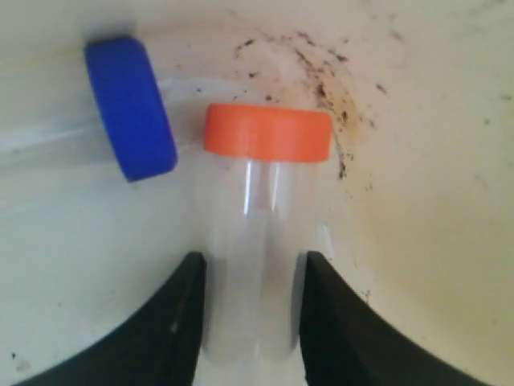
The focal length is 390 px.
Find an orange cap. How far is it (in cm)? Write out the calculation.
Location: (263, 133)
Endpoints: (265, 160), (270, 107)
Size in the image = sqrt((270 - 265)**2 + (160 - 107)**2) = 53 px
Actual size ~ 1.2 cm
Depth = focal length * actual size / size in the image = 390 * 1.2 / 53 = 8.8 cm
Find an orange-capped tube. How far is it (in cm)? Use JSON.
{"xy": [263, 156], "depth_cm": 8.9}
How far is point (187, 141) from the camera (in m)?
0.112
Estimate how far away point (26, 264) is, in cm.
10.8
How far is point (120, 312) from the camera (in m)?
0.117
